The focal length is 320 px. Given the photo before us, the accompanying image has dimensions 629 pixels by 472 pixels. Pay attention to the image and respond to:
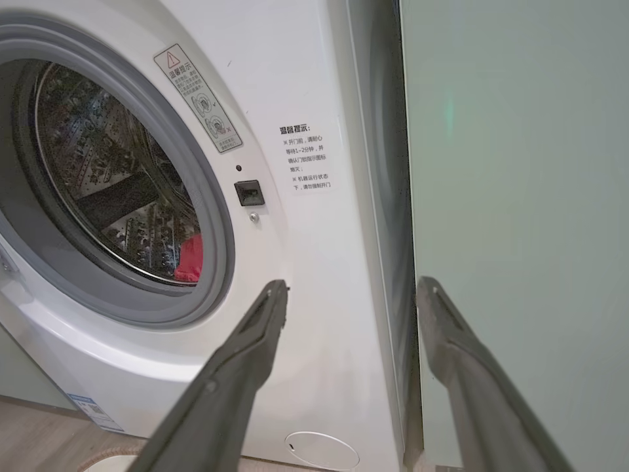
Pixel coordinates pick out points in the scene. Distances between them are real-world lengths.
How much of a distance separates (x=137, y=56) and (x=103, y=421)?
26.68 inches

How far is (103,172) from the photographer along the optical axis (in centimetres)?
60.9

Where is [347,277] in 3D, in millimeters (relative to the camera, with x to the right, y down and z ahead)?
(29, 37, 277)

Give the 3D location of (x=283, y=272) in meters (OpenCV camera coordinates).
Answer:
(-0.029, 0.036, 0.312)

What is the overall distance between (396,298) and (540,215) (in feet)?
0.477

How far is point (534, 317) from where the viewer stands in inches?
9.96

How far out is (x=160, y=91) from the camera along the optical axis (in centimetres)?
25.7

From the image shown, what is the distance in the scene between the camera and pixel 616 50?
0.155 meters

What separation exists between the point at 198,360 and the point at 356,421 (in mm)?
222

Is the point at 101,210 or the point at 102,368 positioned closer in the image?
the point at 102,368

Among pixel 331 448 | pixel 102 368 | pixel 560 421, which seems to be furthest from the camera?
pixel 102 368

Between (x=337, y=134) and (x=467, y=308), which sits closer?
(x=337, y=134)

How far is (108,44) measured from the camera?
249 mm

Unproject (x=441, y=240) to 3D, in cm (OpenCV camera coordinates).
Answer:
(9.9, 0.4, 24.2)

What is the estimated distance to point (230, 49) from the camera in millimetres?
208

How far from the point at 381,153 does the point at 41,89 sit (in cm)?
40.7

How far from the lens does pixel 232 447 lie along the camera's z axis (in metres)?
0.064

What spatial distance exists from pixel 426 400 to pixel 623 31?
0.358 metres

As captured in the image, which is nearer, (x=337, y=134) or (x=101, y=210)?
(x=337, y=134)

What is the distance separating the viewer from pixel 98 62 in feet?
0.841

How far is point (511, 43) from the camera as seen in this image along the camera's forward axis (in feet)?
0.555

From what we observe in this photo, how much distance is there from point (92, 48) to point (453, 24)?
26.2cm

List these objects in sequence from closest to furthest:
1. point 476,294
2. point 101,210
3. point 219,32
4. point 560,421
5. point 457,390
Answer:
point 457,390 < point 219,32 < point 476,294 < point 560,421 < point 101,210
